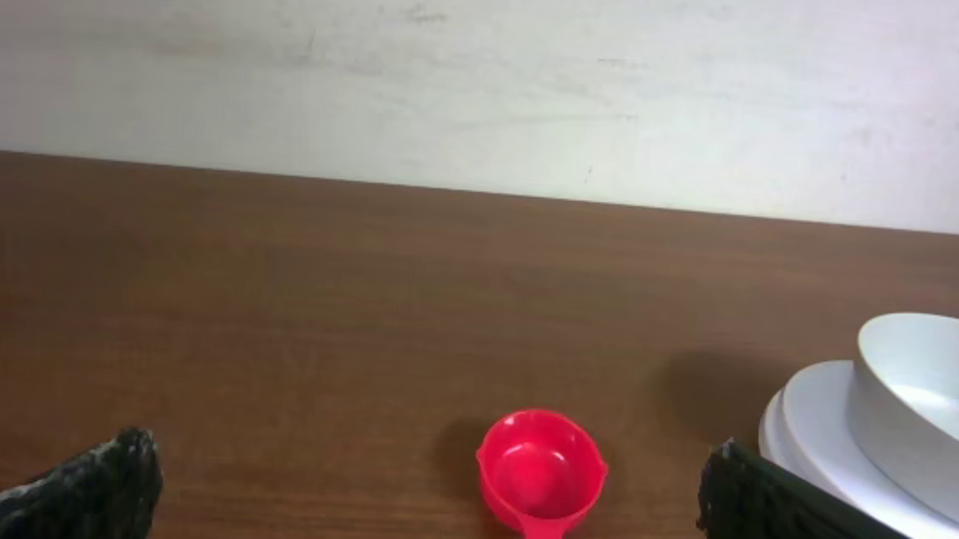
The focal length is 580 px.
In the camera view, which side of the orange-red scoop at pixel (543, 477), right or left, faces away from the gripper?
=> right
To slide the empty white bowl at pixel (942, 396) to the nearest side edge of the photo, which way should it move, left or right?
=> right
